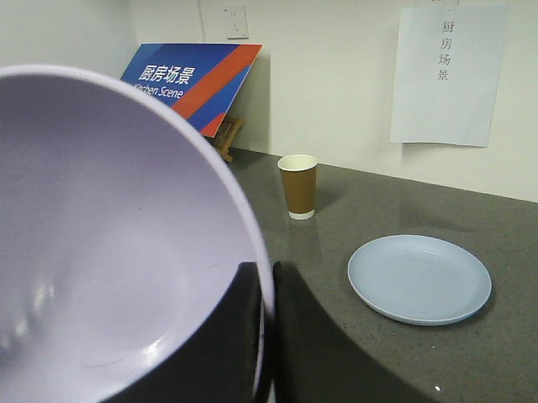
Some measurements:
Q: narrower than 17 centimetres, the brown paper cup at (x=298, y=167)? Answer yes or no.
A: Yes
